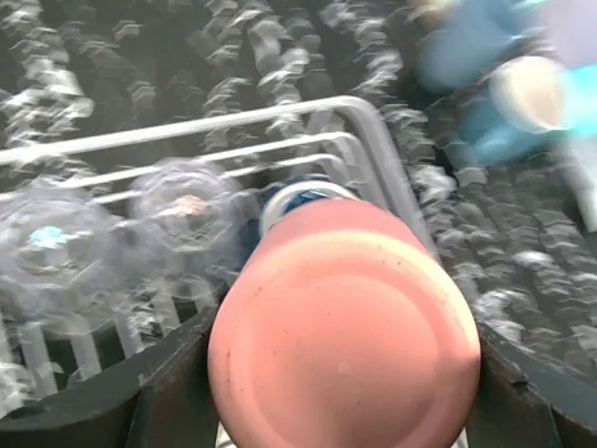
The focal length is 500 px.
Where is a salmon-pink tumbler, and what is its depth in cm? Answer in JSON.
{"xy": [344, 350], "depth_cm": 10.6}
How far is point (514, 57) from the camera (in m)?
0.63
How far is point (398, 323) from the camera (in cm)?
10.6
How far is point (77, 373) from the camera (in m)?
0.36
